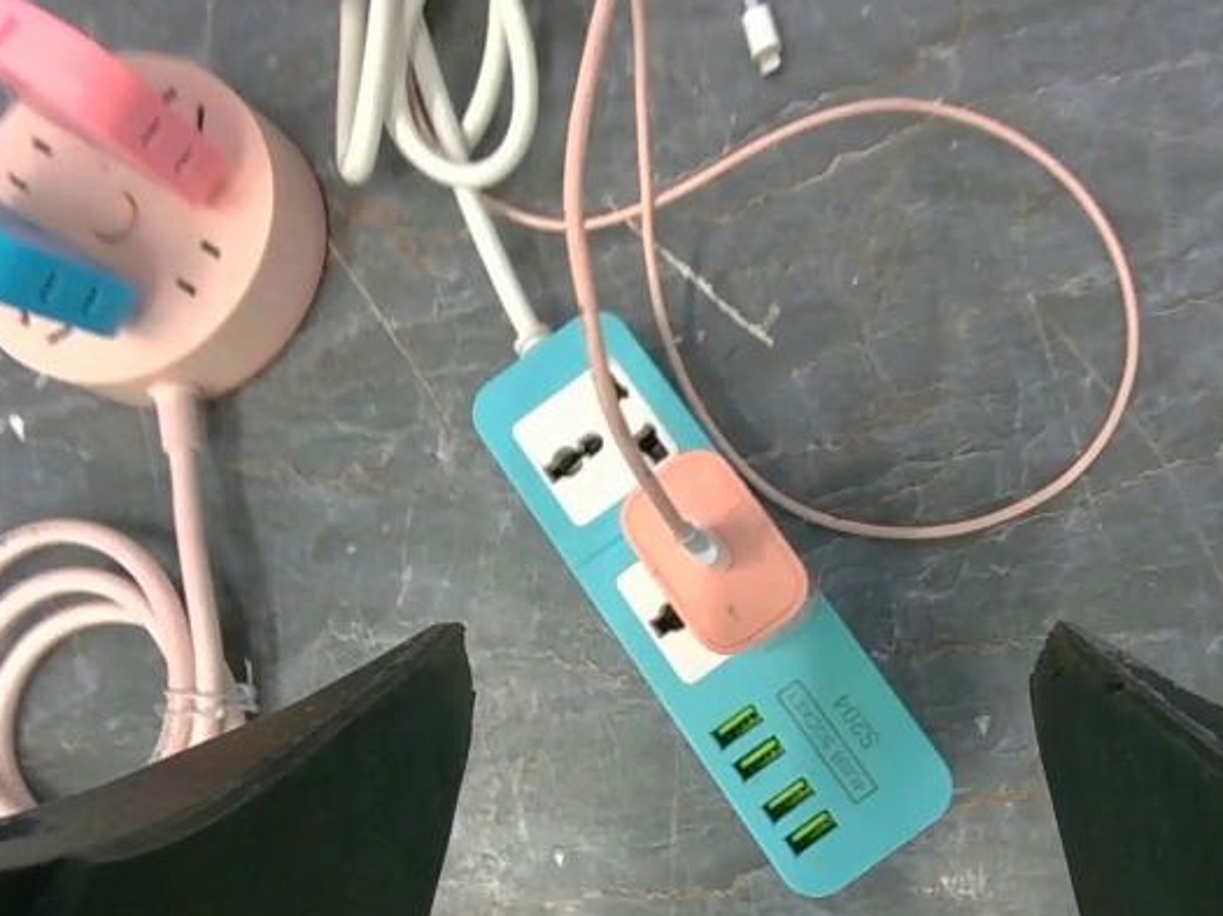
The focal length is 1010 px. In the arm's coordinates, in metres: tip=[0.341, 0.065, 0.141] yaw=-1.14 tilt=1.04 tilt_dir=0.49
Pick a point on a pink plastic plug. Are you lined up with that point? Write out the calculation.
Pink plastic plug: pixel (36, 54)
Spot straight below the gripper: (799, 660)
Gap right in the image ≈ -0.173 m
Gap up in the image ≈ 0.139 m
Image right, in the arm's axes = (cos(yaw), sin(yaw)) = (cos(-1.14), sin(-1.14)) = (0.418, -0.909)
Image up, in the arm's axes = (-sin(yaw), cos(yaw)) = (0.909, 0.418)
Move = gap right * image right + gap up * image up = -0.173 * (0.418, -0.909) + 0.139 * (0.909, 0.418) = (0.054, 0.215) m
Target = tip + move = (0.341, 0.065) + (0.054, 0.215) = (0.395, 0.280) m
Distance to move = sqrt(0.054^2 + 0.215^2) = 0.222 m
Lined up (within 0.02 m)? 0.222 >= 0.02, so no
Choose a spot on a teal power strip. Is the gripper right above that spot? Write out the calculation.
Teal power strip: pixel (804, 735)
Spot straight below the gripper: (799, 660)
Gap right in the image ≈ 0.001 m
Gap up in the image ≈ -0.018 m
Image right, in the arm's axes = (cos(yaw), sin(yaw)) = (cos(-1.14), sin(-1.14)) = (0.418, -0.909)
Image up, in the arm's axes = (-sin(yaw), cos(yaw)) = (0.909, 0.418)
Move = gap right * image right + gap up * image up = 0.001 * (0.418, -0.909) + (-0.018) * (0.909, 0.418) = (-0.016, -0.008) m
Target = tip + move = (0.341, 0.065) + (-0.016, -0.008) = (0.325, 0.057) m
Distance to move = sqrt((-0.016)^2 + (-0.008)^2) = 0.018 m
Lined up (within 0.02 m)? 0.018 < 0.02, so yes
